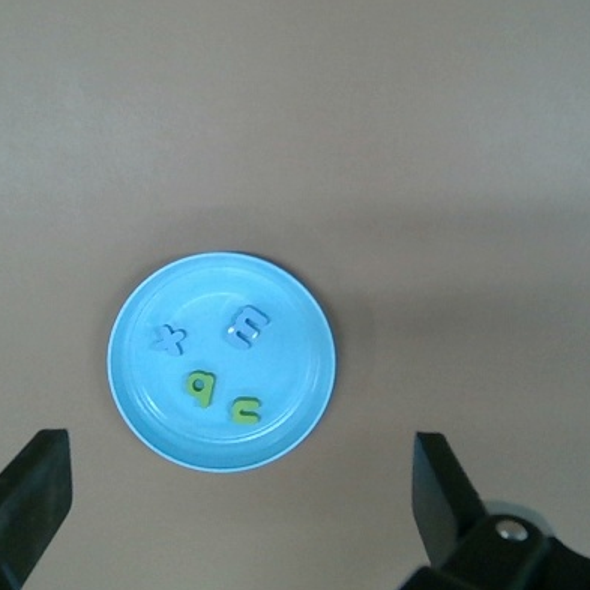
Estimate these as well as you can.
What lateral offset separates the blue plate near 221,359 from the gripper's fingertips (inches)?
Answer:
left 1.7 inches
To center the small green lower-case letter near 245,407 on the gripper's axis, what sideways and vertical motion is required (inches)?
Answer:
left 0.8 inches, down 4.7 inches
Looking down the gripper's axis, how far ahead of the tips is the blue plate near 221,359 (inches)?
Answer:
14.2 inches
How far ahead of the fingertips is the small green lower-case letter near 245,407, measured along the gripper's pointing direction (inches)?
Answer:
14.1 inches
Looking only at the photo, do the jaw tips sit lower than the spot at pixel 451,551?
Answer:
no
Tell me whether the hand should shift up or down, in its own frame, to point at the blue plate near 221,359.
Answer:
down
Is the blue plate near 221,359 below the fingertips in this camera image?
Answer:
no
